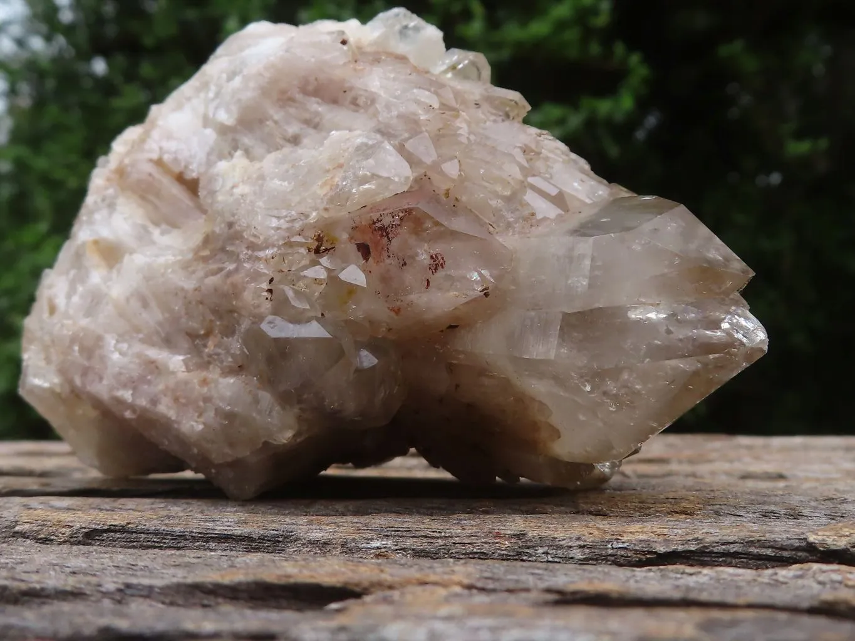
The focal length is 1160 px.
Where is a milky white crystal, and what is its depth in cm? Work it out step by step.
Pixel: (369, 276)
Endpoints: (56, 261), (744, 302)
Size in the image = √((744 - 56)² + (302 - 261)²) = 689 px
True size ≈ 10.3 cm
Depth = focal length · true size / size in the image = 1160 · 10.3 / 689 = 17.3 cm
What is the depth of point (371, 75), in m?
0.179
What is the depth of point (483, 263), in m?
0.165
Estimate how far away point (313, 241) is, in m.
0.166
